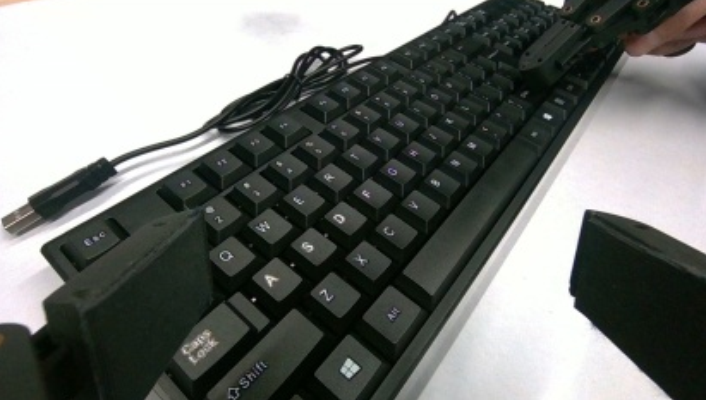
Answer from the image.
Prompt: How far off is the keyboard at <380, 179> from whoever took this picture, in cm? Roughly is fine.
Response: 18 centimeters

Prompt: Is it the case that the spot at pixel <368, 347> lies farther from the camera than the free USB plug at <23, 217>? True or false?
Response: false

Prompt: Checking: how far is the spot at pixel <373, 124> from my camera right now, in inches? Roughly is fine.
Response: 8 inches

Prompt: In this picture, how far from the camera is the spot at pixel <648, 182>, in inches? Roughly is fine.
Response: 9 inches

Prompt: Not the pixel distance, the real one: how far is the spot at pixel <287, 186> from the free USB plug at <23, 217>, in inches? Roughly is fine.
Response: 4 inches

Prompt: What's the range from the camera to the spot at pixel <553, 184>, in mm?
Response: 209 millimeters

